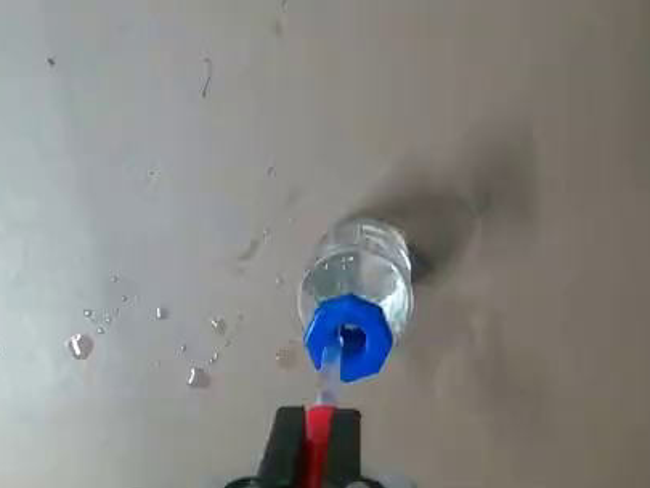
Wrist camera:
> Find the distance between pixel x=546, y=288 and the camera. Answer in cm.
It's about 35.3 cm away.
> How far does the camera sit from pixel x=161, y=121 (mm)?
344 mm, roughly.
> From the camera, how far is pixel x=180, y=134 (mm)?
About 345 mm from the camera.
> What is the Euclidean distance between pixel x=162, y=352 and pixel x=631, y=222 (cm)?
Around 28.4 cm, point to point.
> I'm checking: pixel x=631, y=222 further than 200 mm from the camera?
yep
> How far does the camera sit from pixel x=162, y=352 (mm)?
It's 386 mm away.
